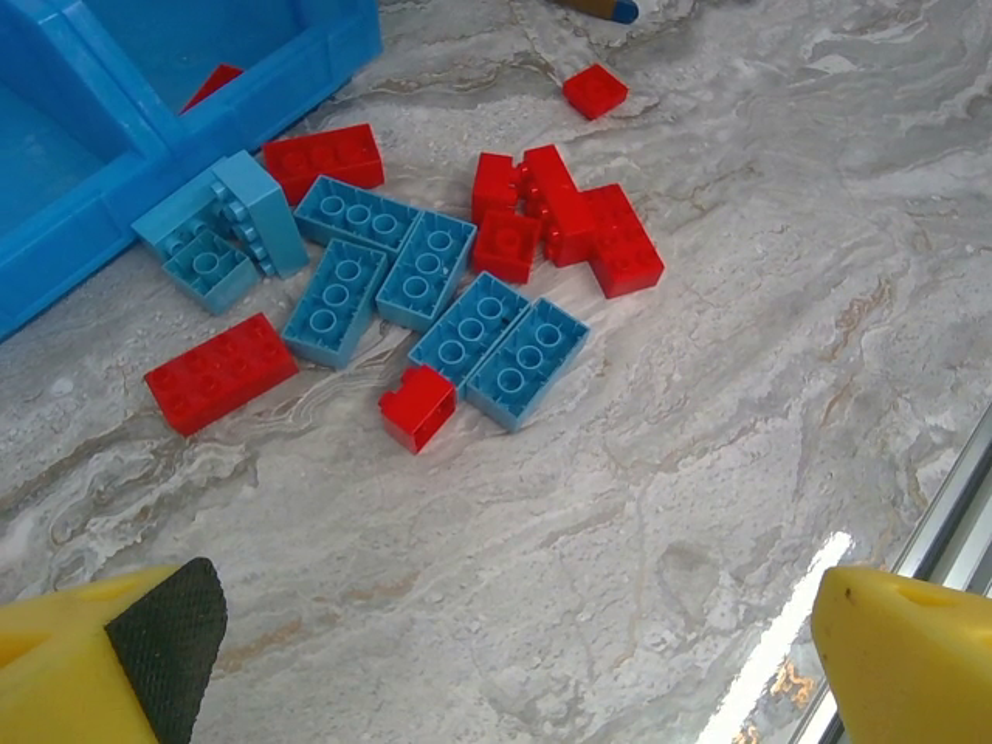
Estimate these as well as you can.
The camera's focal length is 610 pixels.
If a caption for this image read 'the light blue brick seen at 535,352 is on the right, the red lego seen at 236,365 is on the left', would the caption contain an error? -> No
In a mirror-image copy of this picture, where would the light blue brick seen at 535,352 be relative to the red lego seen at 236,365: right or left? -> Left
